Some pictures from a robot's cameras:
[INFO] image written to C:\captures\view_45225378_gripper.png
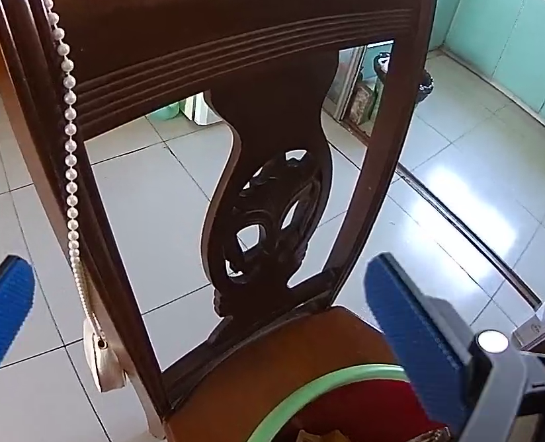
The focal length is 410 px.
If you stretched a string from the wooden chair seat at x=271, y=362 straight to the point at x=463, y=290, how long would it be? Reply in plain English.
Straight-line distance, the wooden chair seat at x=271, y=362 to the point at x=463, y=290: 37.7 inches.
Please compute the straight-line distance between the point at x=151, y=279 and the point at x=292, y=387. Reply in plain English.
The segment joining the point at x=151, y=279 and the point at x=292, y=387 has a length of 25.6 inches.
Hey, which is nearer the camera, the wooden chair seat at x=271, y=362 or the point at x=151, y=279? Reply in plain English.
Of the wooden chair seat at x=271, y=362 and the point at x=151, y=279, the lower depth value goes to the wooden chair seat at x=271, y=362.
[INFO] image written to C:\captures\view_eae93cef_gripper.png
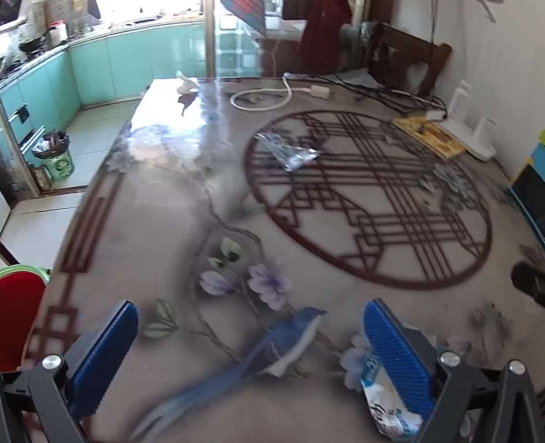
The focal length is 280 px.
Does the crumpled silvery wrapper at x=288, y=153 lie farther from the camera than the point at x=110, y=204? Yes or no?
yes
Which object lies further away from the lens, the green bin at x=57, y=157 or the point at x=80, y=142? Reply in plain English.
Comparing the point at x=80, y=142 and the green bin at x=57, y=157, the more distant object is the point at x=80, y=142.
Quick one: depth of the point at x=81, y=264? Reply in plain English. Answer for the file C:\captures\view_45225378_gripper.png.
The z-distance from the camera to the point at x=81, y=264 is 9.0 inches.
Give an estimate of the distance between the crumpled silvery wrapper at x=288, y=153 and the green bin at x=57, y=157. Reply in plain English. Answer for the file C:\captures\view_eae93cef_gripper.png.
Between the crumpled silvery wrapper at x=288, y=153 and the green bin at x=57, y=157, the distance is 67.3 inches.
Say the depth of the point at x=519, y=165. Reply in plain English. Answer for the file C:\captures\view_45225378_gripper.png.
Looking through the camera, the point at x=519, y=165 is about 71.6 inches away.
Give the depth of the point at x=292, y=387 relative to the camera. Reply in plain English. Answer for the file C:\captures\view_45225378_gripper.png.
The estimated depth of the point at x=292, y=387 from the camera is 22.0 inches.
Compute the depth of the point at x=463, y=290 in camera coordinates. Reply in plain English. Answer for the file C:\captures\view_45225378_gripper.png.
As far as I can tell, the point at x=463, y=290 is 50.3 inches from the camera.
